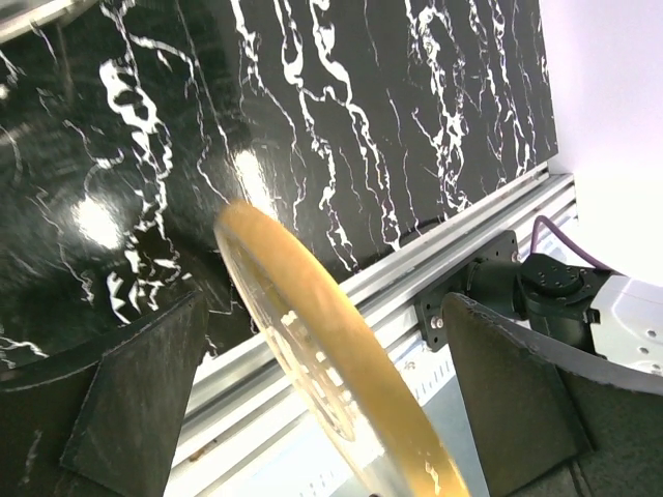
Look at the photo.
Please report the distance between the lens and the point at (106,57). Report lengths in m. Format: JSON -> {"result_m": 0.238}
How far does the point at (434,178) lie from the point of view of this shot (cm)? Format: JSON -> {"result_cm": 43.0}
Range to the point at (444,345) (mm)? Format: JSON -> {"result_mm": 441}
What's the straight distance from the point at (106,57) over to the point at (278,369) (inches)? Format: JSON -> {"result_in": 9.8}
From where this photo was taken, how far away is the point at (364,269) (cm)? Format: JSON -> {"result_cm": 37.4}
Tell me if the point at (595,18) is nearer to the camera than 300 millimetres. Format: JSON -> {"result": false}
